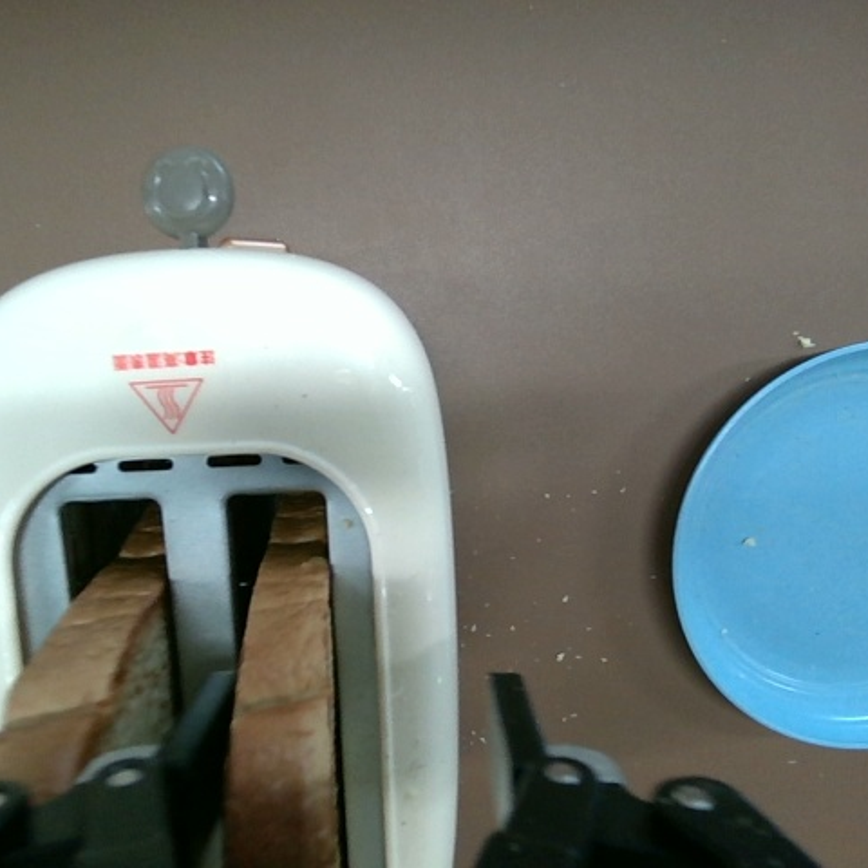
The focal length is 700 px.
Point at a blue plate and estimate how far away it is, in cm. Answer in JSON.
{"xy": [838, 543], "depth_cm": 34.4}
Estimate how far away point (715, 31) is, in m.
0.312
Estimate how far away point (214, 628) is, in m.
0.179
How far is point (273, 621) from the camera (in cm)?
15.1
